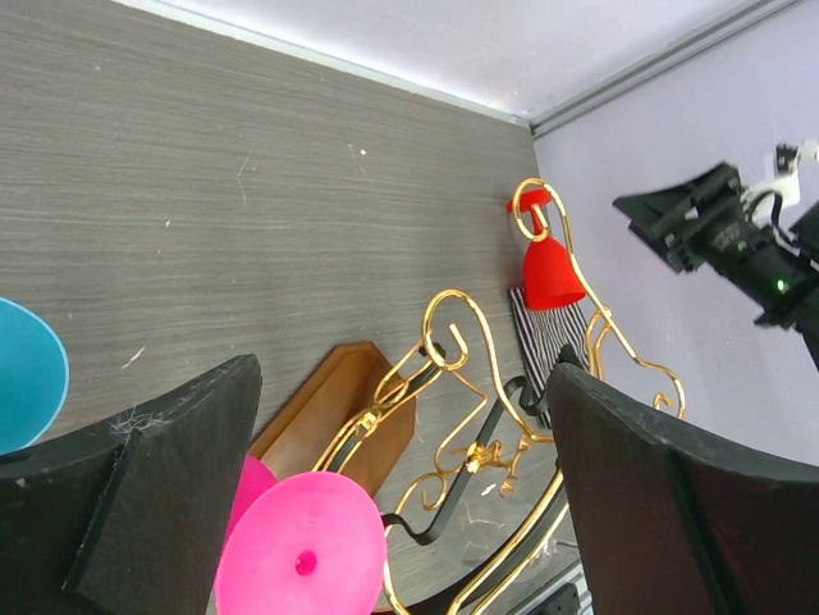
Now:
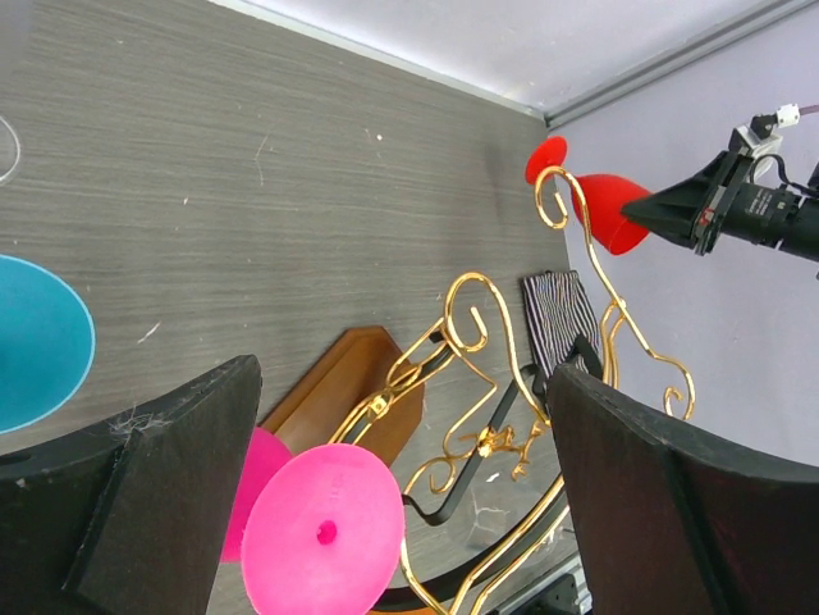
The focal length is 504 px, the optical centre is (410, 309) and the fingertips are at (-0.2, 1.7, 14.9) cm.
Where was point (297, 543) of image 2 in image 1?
[276, 576]
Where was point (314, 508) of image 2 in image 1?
[291, 538]
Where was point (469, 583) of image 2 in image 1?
[457, 605]
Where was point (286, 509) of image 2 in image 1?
[262, 541]
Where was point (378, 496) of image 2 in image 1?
[357, 523]
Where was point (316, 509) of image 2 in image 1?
[294, 539]
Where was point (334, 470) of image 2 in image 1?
[311, 499]
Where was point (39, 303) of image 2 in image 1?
[11, 336]
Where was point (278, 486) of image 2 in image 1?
[254, 518]
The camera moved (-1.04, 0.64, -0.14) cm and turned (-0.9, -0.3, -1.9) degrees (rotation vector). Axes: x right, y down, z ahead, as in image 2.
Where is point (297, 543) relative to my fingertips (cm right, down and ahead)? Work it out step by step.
Match in image 1: (276, 576)
Lens distortion: small
Without the rotation = (276, 576) rotated by (0.9, 0.3, 1.9) degrees = (271, 561)
Shift in x = 271 - 297 = -26 px
Pixels from centre = 271 - 410 = -139 px
Depth = (focal length * move right - pixels from centre * move ahead) / shift = (504 * (-1.04) - (-139) * (-0.14)) / (-26) = (-524.16 - 19.46) / (-26) = -543.62 / (-26) = 20.9 cm
Right of the camera = (x - centre x) * depth / focal length = (297 - 410) * 20.9 / 504 = -4.7 cm
Down from the camera = (y - centre y) * depth / focal length = (543 - 309) * 20.9 / 504 = 9.7 cm
Offset = (right, down, depth) - fingertips = (-4.7, 9.7, 20.9) - (-0.2, 1.7, 14.9) = (-4.5, 8.0, 6.0) cm
Would the fingertips close on that exact spot? no
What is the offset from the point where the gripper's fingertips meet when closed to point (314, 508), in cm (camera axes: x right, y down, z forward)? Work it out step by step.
Match in image 1: (291, 538)
Lens distortion: small
Without the rotation = (291, 538) rotated by (0.9, 0.3, 1.9) degrees = (287, 524)
Shift in x = 287 - 314 = -27 px
Pixels from centre = 287 - 410 = -123 px
Depth = (focal length * move right - pixels from centre * move ahead) / shift = (504 * (-1.04) - (-123) * (-0.14)) / (-27) = (-524.16 - 17.22) / (-27) = -541.38 / (-27) = 20.1 cm
Right of the camera = (x - centre x) * depth / focal length = (314 - 410) * 20.1 / 504 = -3.8 cm
Down from the camera = (y - centre y) * depth / focal length = (508 - 309) * 20.1 / 504 = 7.9 cm
Offset = (right, down, depth) - fingertips = (-3.8, 7.9, 20.1) - (-0.2, 1.7, 14.9) = (-3.6, 6.2, 5.2) cm
Would the fingertips close on that exact spot? no
